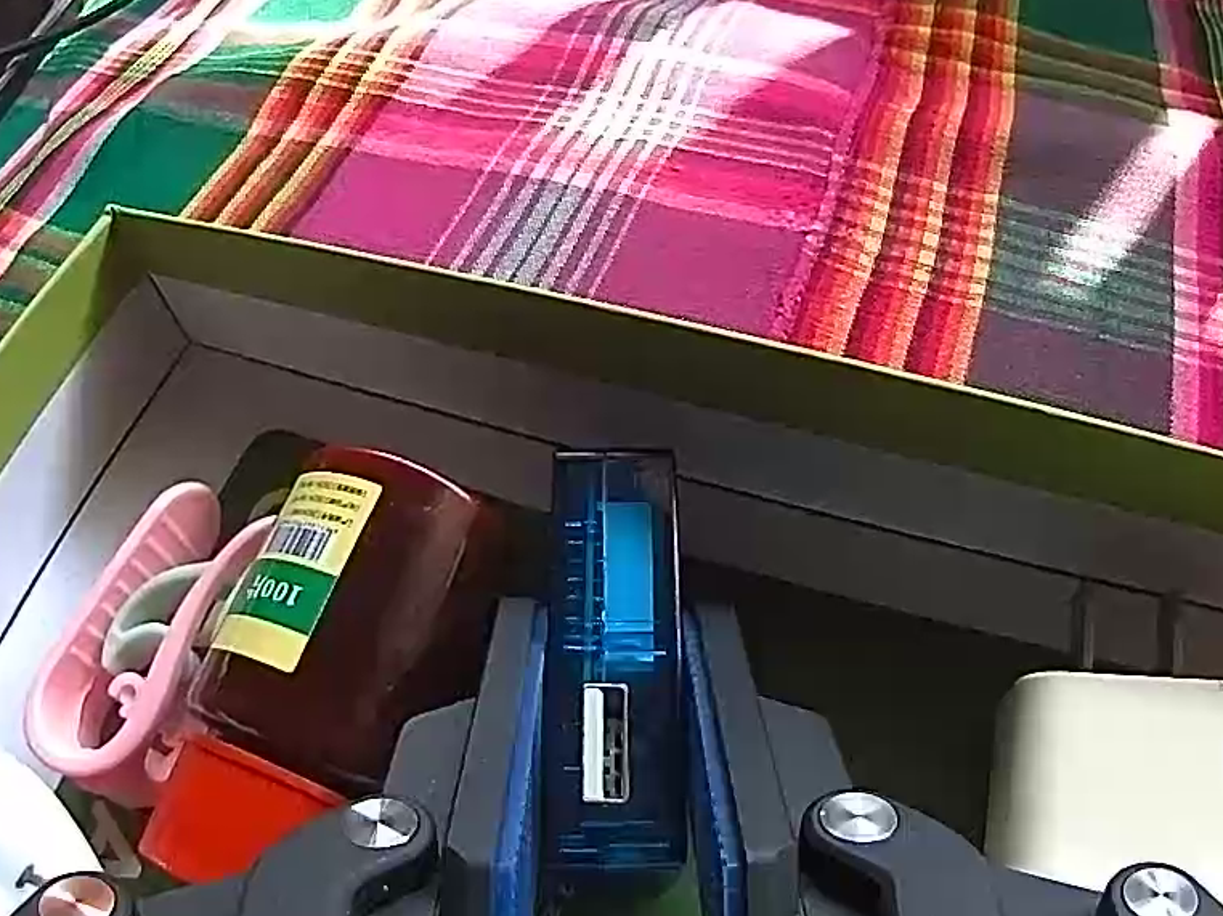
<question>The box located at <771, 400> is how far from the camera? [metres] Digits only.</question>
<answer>0.121</answer>
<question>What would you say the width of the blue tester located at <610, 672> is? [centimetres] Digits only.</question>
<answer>1.5</answer>
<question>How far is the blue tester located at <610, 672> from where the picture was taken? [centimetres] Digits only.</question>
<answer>10.7</answer>
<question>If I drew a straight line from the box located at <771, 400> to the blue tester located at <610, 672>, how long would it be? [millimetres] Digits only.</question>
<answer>39</answer>
